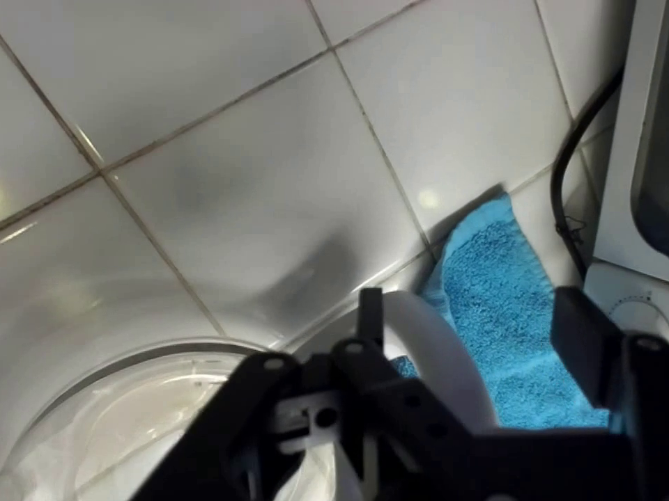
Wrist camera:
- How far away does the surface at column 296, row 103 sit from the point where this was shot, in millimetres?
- 230 millimetres.
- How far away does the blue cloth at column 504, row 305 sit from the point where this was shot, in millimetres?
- 289 millimetres.
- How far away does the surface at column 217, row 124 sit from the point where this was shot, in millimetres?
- 221 millimetres.
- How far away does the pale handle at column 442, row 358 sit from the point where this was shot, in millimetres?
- 173 millimetres.
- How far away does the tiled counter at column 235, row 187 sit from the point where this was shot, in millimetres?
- 230 millimetres.
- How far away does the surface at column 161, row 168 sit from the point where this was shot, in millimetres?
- 219 millimetres.
